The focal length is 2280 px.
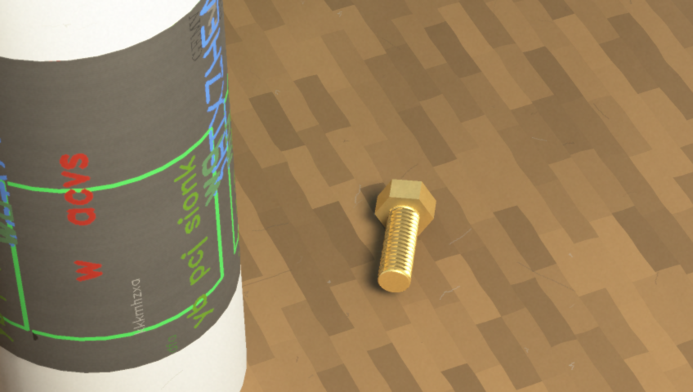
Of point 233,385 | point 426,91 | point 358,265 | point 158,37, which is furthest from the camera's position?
point 426,91

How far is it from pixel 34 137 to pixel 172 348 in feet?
0.287

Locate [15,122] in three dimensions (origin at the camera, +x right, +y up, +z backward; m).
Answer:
(-0.079, 0.018, -0.544)

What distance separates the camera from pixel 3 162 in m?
0.556

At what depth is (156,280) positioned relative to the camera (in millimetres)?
588

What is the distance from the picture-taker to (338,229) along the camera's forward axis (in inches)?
27.53

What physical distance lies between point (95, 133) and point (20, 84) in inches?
0.90

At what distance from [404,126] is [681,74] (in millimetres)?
94

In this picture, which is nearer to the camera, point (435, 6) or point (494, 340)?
point (494, 340)

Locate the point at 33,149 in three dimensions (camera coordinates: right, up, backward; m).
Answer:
(-0.075, 0.011, -0.550)

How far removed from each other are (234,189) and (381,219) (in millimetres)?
95

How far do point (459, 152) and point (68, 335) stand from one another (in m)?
0.174

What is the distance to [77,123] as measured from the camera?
1.782 feet

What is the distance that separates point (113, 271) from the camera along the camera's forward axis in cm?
58.0

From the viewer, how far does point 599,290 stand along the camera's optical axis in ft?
2.229

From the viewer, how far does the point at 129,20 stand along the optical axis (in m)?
0.527

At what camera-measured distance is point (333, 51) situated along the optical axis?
75.8 cm

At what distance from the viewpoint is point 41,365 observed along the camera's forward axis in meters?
0.608

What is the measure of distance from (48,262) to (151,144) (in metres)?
0.046

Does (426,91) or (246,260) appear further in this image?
(426,91)

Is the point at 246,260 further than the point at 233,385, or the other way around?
the point at 246,260

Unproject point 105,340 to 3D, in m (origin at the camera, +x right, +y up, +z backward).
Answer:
(-0.063, -0.038, -0.598)

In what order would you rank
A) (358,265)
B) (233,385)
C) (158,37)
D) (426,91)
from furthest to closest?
1. (426,91)
2. (358,265)
3. (233,385)
4. (158,37)
